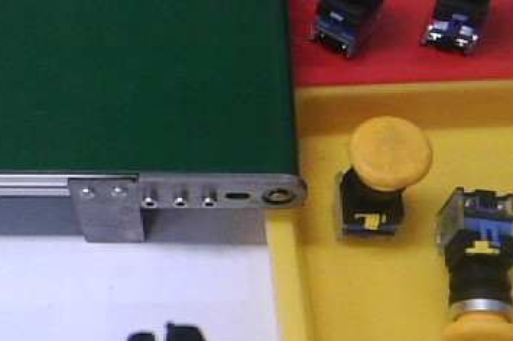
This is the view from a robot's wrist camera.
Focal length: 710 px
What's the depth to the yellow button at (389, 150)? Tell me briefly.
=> The yellow button at (389, 150) has a depth from the camera of 13.0 inches.
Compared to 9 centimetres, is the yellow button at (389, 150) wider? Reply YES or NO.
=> NO
